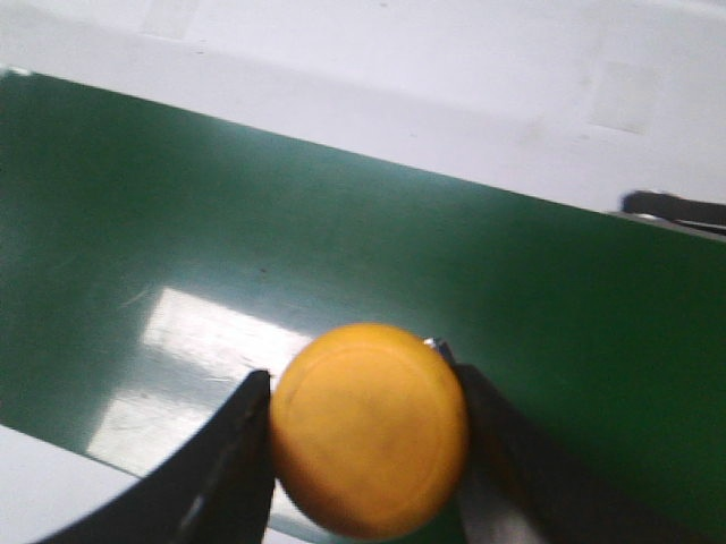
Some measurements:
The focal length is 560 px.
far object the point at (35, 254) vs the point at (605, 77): The point at (605, 77)
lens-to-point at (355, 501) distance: 9.4 cm
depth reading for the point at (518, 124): 31.2 cm
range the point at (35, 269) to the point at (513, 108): 25.3 cm
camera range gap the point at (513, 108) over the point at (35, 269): 7.5 cm
